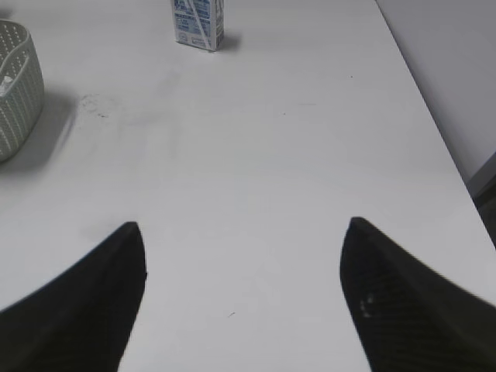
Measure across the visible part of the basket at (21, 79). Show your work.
Actual span ~ 13.5 cm
Edges: (22, 25), (22, 145)
Span in pixels = 145 - 25 = 120 px
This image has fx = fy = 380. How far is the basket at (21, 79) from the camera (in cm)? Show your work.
Distance from the camera = focal length * actual span / span in pixels = 380 * 13.5 / 120 = 42.8 cm
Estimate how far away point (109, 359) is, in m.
0.093
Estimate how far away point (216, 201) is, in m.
0.390
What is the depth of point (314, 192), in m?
0.399
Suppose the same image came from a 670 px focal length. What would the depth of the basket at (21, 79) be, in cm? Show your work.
Distance from the camera = focal length * actual span / span in pixels = 670 * 13.5 / 120 = 75.4 cm
